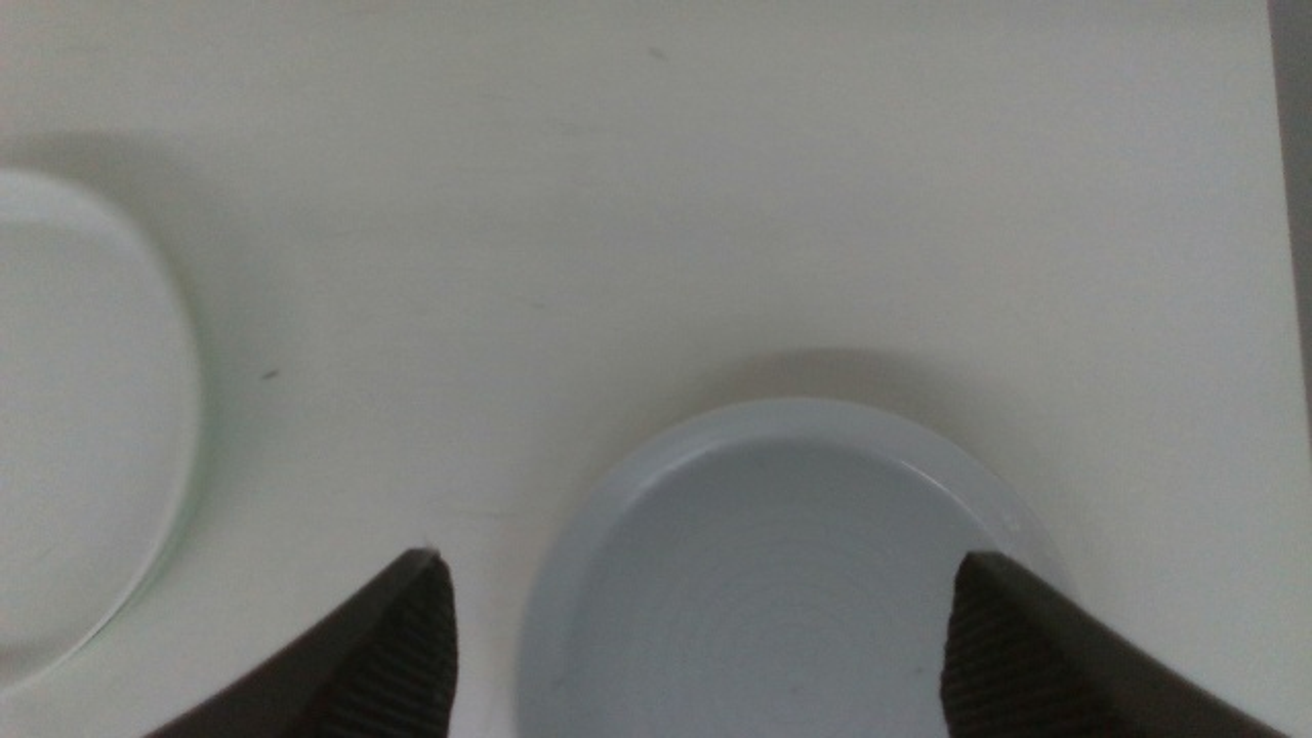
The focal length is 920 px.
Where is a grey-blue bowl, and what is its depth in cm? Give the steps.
Location: (790, 564)
Edges: (542, 567), (1060, 567)
Size in the image = 1060 - 542 = 518 px
Physical size ≈ 17.0 cm
Depth = focal length * physical size / size in the image = 920 * 17.0 / 518 = 30.2 cm
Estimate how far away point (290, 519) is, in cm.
33.8
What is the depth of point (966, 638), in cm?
11.1
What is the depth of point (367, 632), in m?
0.09
